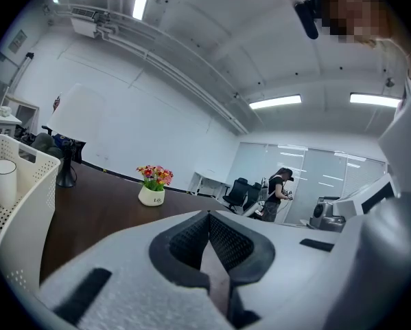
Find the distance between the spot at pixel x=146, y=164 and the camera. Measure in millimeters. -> 2377 mm, roughly.
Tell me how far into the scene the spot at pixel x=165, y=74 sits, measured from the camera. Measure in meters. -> Depth: 2.105 m.
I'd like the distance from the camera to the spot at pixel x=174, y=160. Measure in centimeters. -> It's 275.9 cm away.
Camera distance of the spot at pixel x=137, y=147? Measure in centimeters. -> Roughly 219.1 cm from the viewpoint.
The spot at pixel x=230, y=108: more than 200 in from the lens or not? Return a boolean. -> False
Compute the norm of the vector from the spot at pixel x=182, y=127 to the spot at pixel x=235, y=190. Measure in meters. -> Around 2.355 m.
